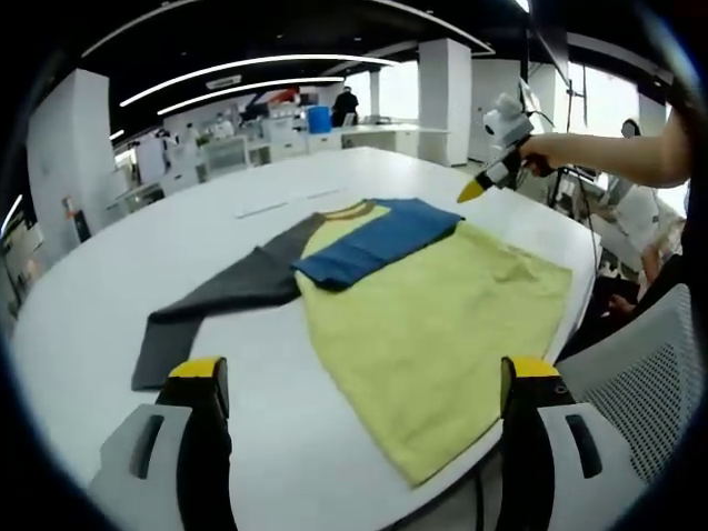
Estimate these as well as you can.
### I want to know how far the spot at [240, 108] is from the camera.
approximately 4987 mm

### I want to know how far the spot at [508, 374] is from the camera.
approximately 79 mm

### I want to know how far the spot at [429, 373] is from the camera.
approximately 187 mm

